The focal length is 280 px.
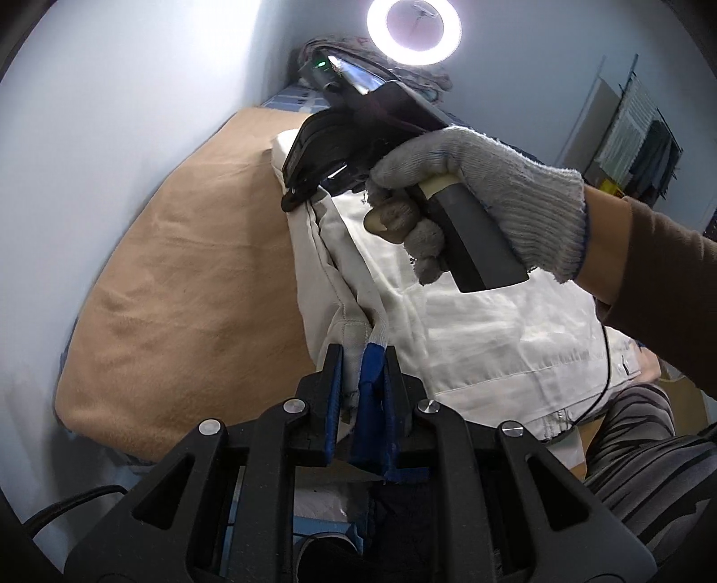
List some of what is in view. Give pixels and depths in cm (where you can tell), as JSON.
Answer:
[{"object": "large pale grey-white garment", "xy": [471, 323], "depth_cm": 26.1}, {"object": "thin black cable", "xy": [601, 395]}, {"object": "tan blanket", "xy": [188, 292], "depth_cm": 21.6}, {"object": "ring light", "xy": [414, 32]}]

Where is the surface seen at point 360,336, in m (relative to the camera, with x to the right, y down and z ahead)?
(0.002, 0.024, 0.132)

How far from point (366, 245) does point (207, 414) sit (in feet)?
0.718

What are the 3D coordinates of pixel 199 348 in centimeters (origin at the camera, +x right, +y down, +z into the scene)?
(-12.3, 4.9, 18.8)

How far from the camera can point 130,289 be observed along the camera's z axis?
0.637 ft

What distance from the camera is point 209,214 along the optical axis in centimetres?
28.0

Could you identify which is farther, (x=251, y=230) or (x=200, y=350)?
(x=251, y=230)

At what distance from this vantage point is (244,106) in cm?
59.8

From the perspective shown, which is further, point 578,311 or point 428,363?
point 578,311

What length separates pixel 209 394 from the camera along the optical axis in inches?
6.57

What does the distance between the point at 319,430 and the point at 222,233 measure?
254mm

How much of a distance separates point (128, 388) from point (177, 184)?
0.265 m

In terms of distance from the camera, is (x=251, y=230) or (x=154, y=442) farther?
(x=251, y=230)

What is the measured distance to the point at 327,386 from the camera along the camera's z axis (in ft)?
0.303

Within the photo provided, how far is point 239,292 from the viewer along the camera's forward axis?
0.230m

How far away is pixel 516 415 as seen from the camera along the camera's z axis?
193mm

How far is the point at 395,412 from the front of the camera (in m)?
0.080

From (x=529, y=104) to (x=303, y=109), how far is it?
81.70 inches
